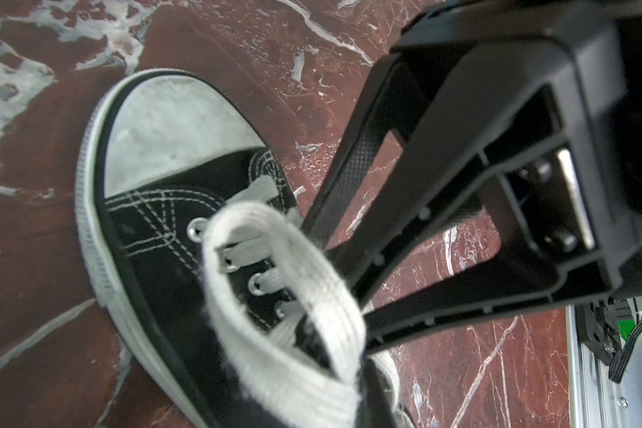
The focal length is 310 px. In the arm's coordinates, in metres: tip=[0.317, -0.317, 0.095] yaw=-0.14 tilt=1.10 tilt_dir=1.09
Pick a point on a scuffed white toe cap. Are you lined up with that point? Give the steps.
Scuffed white toe cap: at (177, 125)
Going straight down, the gripper lands at: (263, 377)
Gap right in the image: about -0.066 m
Gap up in the image: about 0.089 m
Image right, in the arm's axes = (cos(yaw), sin(yaw)) = (cos(-0.14), sin(-0.14)) = (0.990, -0.140)
Image up, in the arm's axes = (-sin(yaw), cos(yaw)) = (0.140, 0.990)
Move = gap right * image right + gap up * image up = -0.066 * (0.990, -0.140) + 0.089 * (0.140, 0.990) = (-0.053, 0.097) m
Target = tip + move = (0.317, -0.317) + (-0.053, 0.097) = (0.264, -0.220) m
Length of the move = sqrt((-0.053)^2 + 0.097^2) = 0.111 m
Lined up (within 0.02 m)? 0.111 >= 0.02, so no
